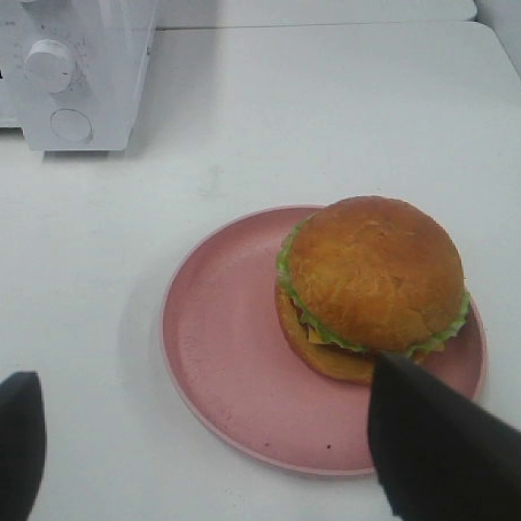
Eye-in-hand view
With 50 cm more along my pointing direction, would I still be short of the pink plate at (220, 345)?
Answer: No
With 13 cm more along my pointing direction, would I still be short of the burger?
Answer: Yes
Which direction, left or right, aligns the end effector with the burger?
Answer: Right
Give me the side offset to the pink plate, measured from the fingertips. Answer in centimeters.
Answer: 2.2 cm to the right
